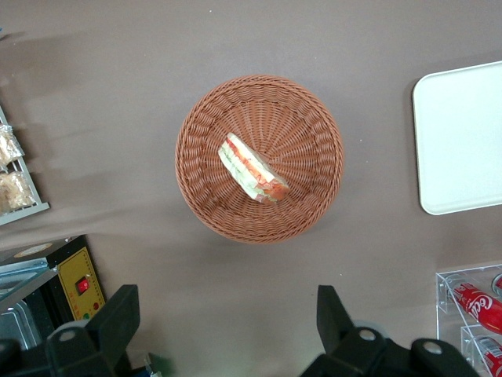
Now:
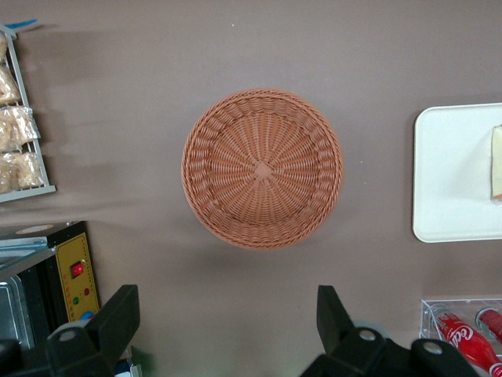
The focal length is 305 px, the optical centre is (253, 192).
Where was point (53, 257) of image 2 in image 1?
[56, 277]
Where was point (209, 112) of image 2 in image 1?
[197, 107]
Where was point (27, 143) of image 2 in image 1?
[12, 162]
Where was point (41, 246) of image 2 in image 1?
[42, 267]
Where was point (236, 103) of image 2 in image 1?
[224, 94]
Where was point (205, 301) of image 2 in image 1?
[218, 301]
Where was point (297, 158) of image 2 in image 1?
[294, 144]
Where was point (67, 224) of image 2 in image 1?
[66, 240]
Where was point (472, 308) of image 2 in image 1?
[487, 275]
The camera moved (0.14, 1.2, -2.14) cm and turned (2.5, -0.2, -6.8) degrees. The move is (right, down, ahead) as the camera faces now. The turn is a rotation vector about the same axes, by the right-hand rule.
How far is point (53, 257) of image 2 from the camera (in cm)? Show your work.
Same point in image 1: (56, 277)
Lens distortion: small
Corrected for the turn = (56, 277) rotated by (-2.5, 0.2, 6.8) degrees = (46, 267)
Disparity in y = 267 − 257 = 10 px
Pixels from centre = 267 − 192 = 75 px
Depth = (focal length × move down − pixels from centre × move ahead) / disparity = (305 × 1.2 − 75 × (-2.14)) / 10 = (366 − (-160.5)) / 10 = 526.5 / 10 = 52.6 cm
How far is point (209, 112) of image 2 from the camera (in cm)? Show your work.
Same point in image 1: (197, 107)
Lens distortion: small
Corrected for the turn = (197, 107) rotated by (-2.5, 0.2, 6.8) degrees = (208, 115)
Disparity in y = 115 − 112 = 3 px, too small to triangulate
Depth ≈ 54.1 cm
